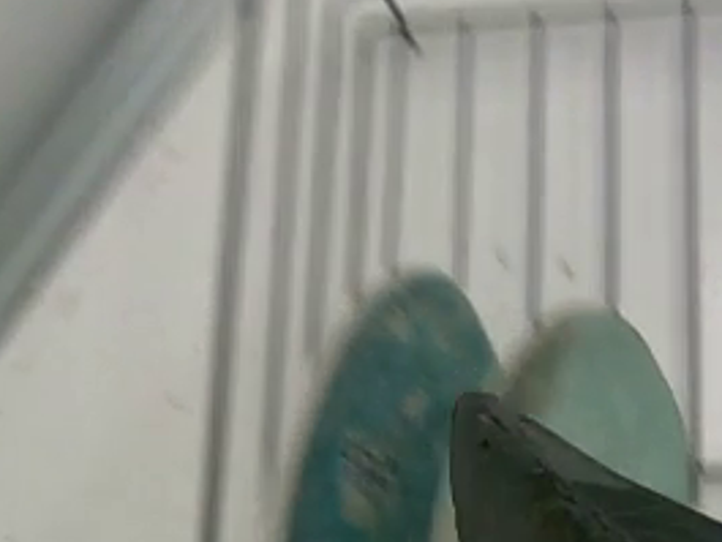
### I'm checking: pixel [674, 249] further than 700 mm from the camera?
nope

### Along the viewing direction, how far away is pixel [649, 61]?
around 468 mm

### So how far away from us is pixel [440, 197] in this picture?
around 478 mm

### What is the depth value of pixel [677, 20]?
around 469 mm

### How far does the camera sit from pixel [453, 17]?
around 497 mm

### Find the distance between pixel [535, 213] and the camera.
around 464 mm

